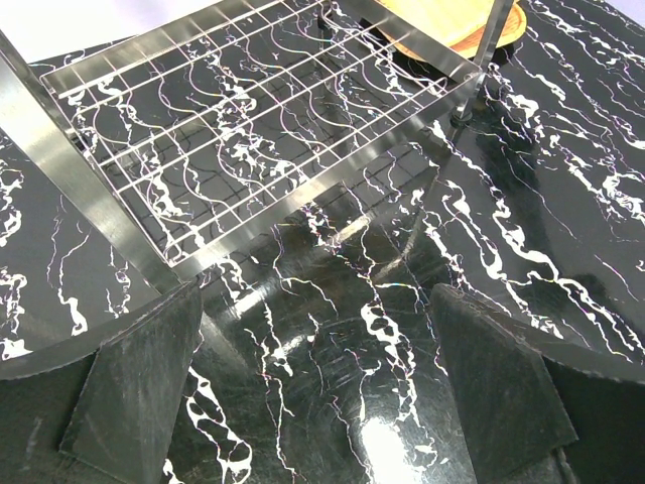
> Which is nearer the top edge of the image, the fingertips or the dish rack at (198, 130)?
The dish rack at (198, 130)
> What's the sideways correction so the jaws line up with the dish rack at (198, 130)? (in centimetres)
15.0 centimetres to the left
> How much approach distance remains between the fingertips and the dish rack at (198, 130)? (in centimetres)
Around 32.4 centimetres
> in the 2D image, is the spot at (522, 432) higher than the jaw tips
No
